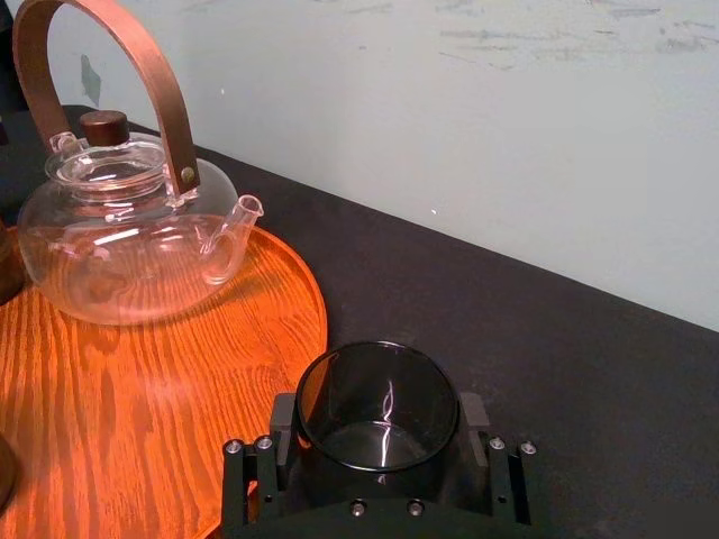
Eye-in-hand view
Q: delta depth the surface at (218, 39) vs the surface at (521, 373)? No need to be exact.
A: 22 centimeters
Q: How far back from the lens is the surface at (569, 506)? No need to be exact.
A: 20 centimeters
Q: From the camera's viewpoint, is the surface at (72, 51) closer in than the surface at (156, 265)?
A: nope
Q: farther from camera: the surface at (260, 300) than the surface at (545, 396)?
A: yep
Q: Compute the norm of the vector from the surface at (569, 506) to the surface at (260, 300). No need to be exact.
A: 22 centimeters
